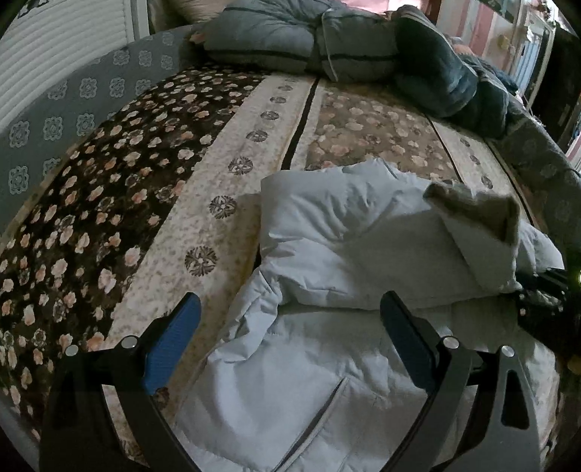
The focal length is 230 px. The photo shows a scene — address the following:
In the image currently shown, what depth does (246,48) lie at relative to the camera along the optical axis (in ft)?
2.211

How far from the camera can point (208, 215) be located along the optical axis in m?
0.352

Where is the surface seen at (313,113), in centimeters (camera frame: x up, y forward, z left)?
(31.9, 55.0, -6.1)

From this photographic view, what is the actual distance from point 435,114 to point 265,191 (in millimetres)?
763

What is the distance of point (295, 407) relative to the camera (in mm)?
164

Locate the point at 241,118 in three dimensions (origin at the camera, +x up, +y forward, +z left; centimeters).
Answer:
(29.1, 51.8, 12.2)

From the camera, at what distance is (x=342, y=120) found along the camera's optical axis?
1.778 ft

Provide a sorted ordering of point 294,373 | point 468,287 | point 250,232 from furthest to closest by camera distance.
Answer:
point 250,232 → point 468,287 → point 294,373

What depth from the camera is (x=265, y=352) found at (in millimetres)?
201

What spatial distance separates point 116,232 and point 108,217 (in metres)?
0.050

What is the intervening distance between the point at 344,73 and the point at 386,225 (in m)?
0.744

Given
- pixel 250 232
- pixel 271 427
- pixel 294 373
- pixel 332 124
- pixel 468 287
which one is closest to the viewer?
pixel 271 427

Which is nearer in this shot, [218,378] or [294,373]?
[218,378]

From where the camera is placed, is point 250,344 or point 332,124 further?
point 332,124

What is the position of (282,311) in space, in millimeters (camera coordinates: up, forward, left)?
(-79, 236, 8)

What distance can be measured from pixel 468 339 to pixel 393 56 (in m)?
0.914

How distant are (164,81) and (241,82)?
33.2 centimetres

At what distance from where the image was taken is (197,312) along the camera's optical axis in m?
0.108

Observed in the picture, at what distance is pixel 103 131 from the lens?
469mm

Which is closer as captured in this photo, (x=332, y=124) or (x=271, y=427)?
(x=271, y=427)

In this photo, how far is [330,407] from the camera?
0.168 m

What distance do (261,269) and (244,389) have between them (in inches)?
4.62

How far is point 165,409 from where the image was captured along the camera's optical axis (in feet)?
0.593
